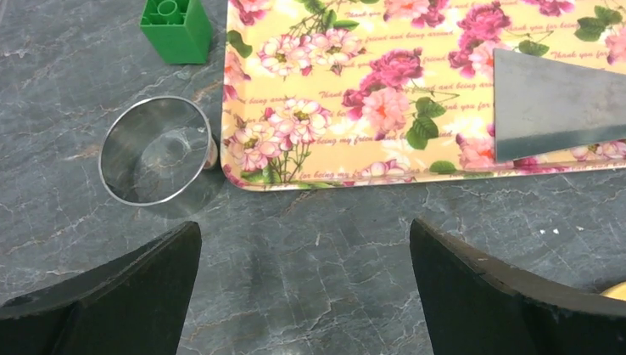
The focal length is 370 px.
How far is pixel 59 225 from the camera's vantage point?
0.774 ft

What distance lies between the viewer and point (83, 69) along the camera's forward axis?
11.08 inches

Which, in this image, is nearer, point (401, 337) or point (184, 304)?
point (184, 304)

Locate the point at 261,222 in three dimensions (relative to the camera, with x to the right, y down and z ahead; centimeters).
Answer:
(-3.2, 2.8, 22.5)

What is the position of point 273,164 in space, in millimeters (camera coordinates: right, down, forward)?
(-25, -8, 235)

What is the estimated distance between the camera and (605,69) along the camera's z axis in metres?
0.238

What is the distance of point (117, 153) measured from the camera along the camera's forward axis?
0.231m

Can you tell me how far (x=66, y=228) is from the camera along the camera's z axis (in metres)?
0.235

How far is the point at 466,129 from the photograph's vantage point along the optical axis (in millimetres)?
231

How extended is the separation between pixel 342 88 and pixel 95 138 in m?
0.178

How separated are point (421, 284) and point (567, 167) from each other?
0.129 metres

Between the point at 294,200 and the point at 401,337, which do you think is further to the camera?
the point at 294,200

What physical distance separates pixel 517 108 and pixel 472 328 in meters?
0.180

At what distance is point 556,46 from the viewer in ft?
0.808

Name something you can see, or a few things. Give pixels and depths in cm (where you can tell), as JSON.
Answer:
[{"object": "scraper blade", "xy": [562, 103], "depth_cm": 22.5}, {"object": "floral tray", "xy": [350, 73], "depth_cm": 25.2}, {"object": "green brick", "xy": [176, 22], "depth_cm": 24.5}, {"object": "clear round cup", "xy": [155, 149]}]

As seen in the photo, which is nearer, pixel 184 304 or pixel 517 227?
pixel 184 304

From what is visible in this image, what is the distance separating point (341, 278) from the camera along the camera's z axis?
20.9 centimetres

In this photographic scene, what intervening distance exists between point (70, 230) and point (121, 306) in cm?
18.6
